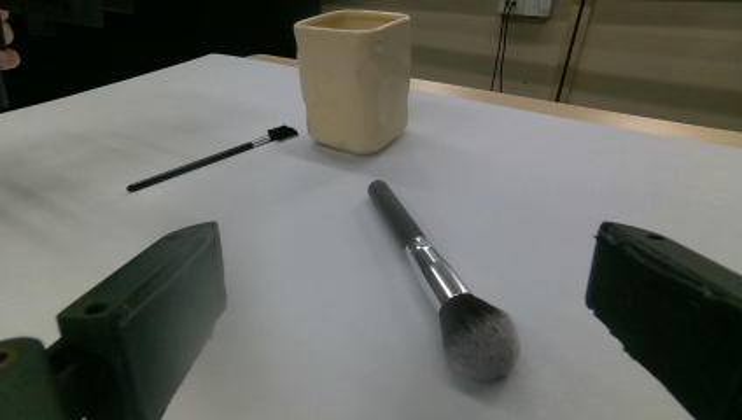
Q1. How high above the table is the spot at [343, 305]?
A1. 0 millimeters

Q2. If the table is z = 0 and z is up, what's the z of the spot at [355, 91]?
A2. 64 millimeters

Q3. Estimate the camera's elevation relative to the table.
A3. 168 millimeters

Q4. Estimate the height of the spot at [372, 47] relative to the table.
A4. 96 millimeters

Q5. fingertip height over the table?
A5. 96 millimeters

